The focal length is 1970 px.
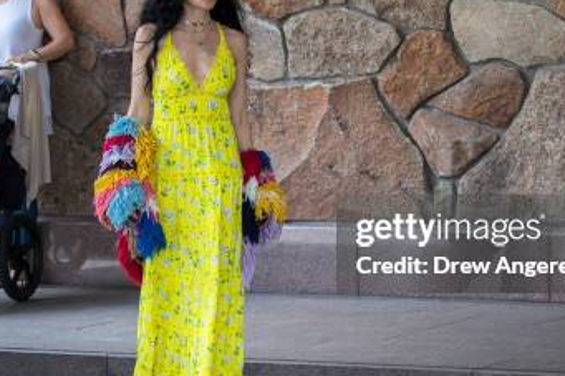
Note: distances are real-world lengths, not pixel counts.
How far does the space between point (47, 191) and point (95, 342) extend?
3.13 meters

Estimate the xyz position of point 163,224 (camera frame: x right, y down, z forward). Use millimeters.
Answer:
(-507, 155, 8367)

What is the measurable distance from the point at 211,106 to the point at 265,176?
39 centimetres

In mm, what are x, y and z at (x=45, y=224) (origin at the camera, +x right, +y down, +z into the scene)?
(-1569, 242, 13024)

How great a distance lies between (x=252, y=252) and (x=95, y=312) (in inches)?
124

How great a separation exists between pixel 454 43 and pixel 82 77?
2.64 meters

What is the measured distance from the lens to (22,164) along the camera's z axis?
12098 mm

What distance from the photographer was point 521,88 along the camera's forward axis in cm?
1182

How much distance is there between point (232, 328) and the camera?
832 centimetres

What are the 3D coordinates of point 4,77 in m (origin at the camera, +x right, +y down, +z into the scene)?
(-1.73, -0.69, 12.23)

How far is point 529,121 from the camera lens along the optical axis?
1178 cm

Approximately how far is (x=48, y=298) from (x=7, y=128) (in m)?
1.12

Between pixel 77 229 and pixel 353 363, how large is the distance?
4036 millimetres

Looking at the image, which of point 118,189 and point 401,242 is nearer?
point 118,189

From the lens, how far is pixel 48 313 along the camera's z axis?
38.0ft

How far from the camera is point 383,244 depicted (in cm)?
1211

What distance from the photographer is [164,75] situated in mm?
8427

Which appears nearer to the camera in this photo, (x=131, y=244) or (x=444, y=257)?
(x=131, y=244)

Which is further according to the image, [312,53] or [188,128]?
[312,53]

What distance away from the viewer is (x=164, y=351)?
8.35 meters

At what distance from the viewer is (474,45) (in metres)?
11.9
